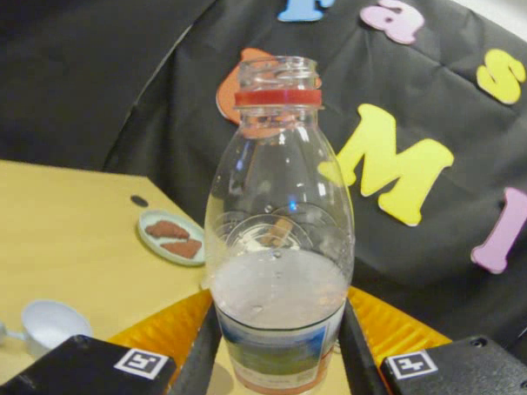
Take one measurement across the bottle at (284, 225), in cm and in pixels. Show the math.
Actual size ≈ 5.6 cm
Opposite edges: (206, 229), (352, 223)
Size in pixels = √((352 - 206)² + (229 - 223)²) = 146 px
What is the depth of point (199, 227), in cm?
79.0
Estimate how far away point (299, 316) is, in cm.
9.7
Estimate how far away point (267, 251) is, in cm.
9.7
